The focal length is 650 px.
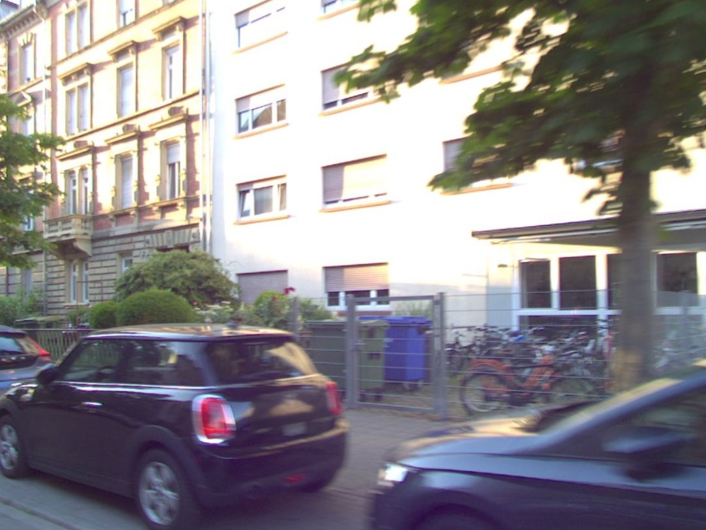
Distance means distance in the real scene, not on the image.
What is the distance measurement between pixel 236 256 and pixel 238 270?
0.44 meters

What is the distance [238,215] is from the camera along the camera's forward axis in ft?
71.0

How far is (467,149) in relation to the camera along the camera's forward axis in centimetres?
586

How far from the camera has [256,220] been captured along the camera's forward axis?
69.2ft

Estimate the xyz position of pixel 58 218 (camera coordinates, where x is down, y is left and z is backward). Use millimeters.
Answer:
(-2012, 13135, -28318)

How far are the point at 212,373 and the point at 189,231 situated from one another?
19102 mm

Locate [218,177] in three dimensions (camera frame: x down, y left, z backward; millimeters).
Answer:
(-2877, 4590, -22053)

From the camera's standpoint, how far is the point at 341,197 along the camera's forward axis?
19.0 metres

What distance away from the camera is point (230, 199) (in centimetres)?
2164

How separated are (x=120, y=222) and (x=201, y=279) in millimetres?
8664

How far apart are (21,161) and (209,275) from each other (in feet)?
21.2

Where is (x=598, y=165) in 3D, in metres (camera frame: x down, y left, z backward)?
(-0.90, -2.28, -6.39)

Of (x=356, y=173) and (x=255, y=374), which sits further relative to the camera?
(x=356, y=173)

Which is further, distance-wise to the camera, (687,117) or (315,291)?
(315,291)

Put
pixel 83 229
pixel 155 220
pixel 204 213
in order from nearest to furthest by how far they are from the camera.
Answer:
pixel 204 213 → pixel 155 220 → pixel 83 229

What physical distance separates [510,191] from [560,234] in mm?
2086

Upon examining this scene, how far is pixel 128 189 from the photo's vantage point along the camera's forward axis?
25575 mm

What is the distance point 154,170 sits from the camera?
24225 mm

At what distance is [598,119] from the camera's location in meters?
4.52

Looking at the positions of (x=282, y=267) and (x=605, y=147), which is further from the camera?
(x=282, y=267)

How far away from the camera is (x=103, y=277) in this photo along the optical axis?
85.5 ft

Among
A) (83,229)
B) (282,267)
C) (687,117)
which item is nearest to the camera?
(687,117)

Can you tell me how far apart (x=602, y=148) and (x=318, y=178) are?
13.7 metres
